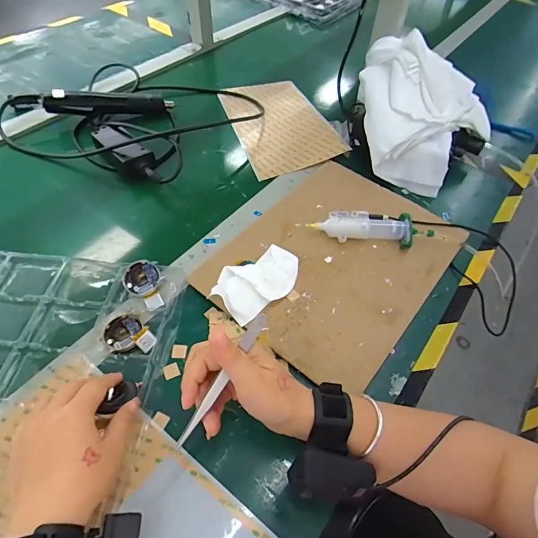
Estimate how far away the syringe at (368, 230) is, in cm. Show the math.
Edge pixels: (307, 226), (417, 231)
Real size ~ 15.4 cm
Size in the image = sqrt((417 - 307)**2 + (231 - 226)**2) = 110 px
Focal length ~ 380 px
Distance = focal length * real size / size in the image = 380 * 15.4 / 110 = 53.2 cm
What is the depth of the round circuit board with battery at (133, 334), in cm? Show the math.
Edge pixels: (102, 337), (156, 337)
Real size ~ 5.9 cm
Size in the image = 156 - 102 = 54 px
Distance = focal length * real size / size in the image = 380 * 5.9 / 54 = 41.5 cm
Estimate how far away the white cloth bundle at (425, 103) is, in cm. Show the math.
Edge pixels: (416, 28), (416, 194)
Real size ~ 27.2 cm
Size in the image = 194 - 28 = 166 px
Distance = focal length * real size / size in the image = 380 * 27.2 / 166 = 62.3 cm
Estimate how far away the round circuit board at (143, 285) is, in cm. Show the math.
Edge pixels: (149, 261), (149, 311)
Real size ~ 6.0 cm
Size in the image = 311 - 261 = 50 px
Distance = focal length * real size / size in the image = 380 * 6.0 / 50 = 45.6 cm
